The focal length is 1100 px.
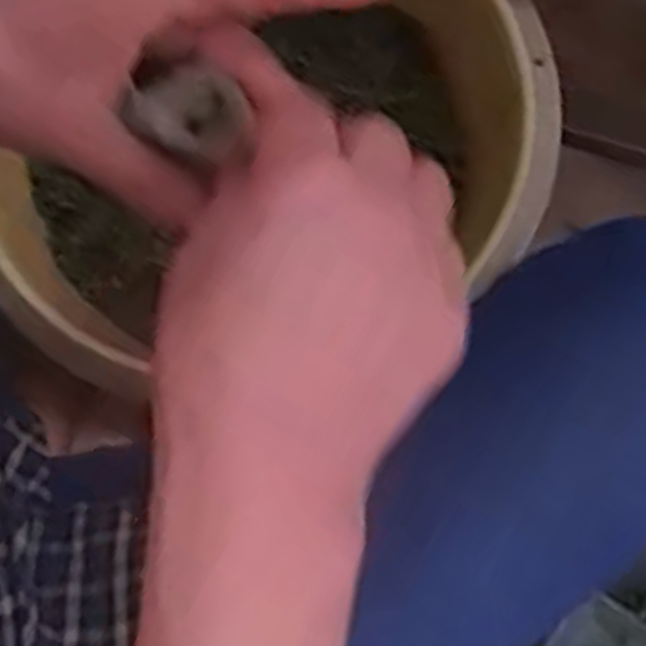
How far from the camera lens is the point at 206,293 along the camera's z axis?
281mm

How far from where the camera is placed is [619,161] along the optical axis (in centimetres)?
83.2

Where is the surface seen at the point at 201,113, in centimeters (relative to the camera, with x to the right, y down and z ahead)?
(-3.8, -6.6, 34.1)

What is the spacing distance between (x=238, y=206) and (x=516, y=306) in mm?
237

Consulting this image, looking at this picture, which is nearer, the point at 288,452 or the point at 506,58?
the point at 288,452

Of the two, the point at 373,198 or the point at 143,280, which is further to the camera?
the point at 143,280

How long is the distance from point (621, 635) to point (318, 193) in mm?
418

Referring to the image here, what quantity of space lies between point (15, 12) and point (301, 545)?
7.46 inches

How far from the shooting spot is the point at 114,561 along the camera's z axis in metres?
0.444

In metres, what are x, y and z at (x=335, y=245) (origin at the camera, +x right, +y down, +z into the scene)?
(0.003, -0.020, 0.286)

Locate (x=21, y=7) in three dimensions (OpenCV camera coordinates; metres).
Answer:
(-0.096, -0.101, 0.340)

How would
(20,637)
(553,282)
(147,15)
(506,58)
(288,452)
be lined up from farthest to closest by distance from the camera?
(506,58), (553,282), (20,637), (147,15), (288,452)

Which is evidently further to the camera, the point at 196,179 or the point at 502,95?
the point at 502,95

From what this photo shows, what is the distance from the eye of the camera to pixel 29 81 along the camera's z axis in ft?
1.139

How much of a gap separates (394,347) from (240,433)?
0.148 ft

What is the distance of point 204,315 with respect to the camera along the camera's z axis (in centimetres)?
27.9

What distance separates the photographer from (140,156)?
36.3 cm

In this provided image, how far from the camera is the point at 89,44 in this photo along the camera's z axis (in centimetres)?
34.4

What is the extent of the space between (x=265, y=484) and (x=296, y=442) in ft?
0.041

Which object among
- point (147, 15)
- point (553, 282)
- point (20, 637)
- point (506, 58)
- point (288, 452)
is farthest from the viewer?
point (506, 58)

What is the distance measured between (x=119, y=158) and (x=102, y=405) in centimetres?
30.2

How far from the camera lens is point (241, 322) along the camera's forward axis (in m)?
0.279

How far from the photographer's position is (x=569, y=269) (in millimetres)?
493
